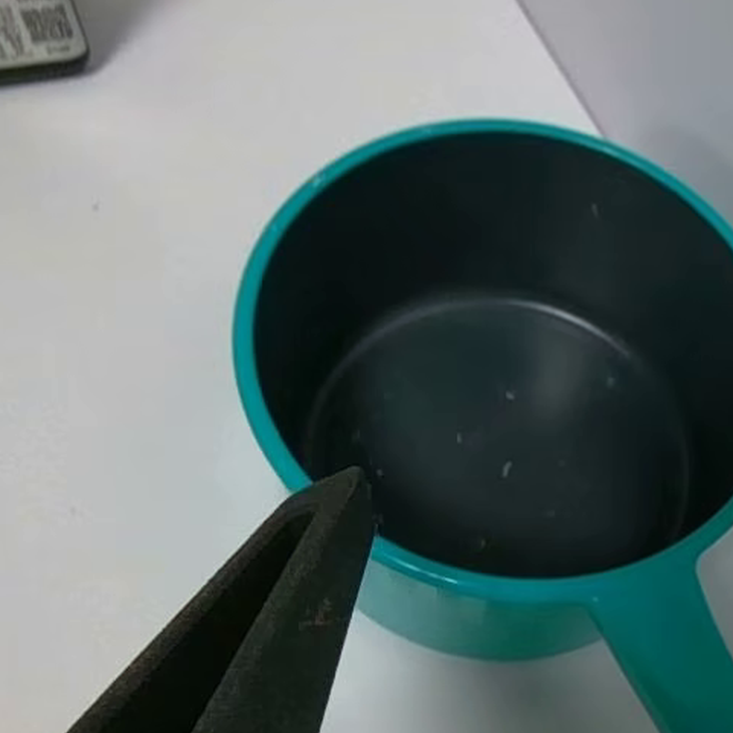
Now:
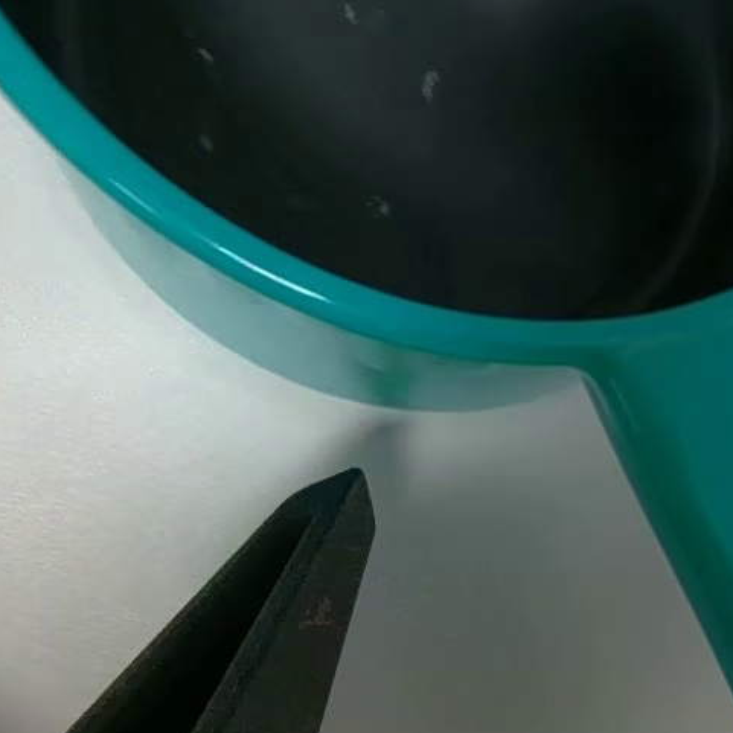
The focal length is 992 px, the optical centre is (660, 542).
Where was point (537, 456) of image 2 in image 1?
[589, 687]
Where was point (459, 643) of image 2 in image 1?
out of view
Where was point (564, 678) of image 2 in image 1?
out of view
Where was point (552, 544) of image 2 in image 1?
out of view
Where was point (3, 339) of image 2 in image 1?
hidden
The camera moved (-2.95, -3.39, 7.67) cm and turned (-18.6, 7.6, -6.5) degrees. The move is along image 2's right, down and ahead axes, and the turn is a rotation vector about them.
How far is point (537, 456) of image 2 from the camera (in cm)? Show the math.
In image 1: (589, 687)
Lens distortion: small
With the camera's turn undone = (589, 687) rotated by (18.6, -7.6, 6.5) degrees = (455, 345)
Shift in y = 345 − 456 = -111 px
Pixels from centre = 345 − 542 = -197 px
Depth = (focal length × move down − pixels from centre × move ahead) ÷ shift = (992 × (-3.39) − (-197) × 7.67) ÷ (-111) = (-3362.88 − (-1510.99)) ÷ (-111) = -1851.89 ÷ (-111) = 16.7 cm
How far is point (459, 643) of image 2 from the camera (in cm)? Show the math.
In image 1: out of view, so can't triangulate
Depth ≈ 16.1 cm
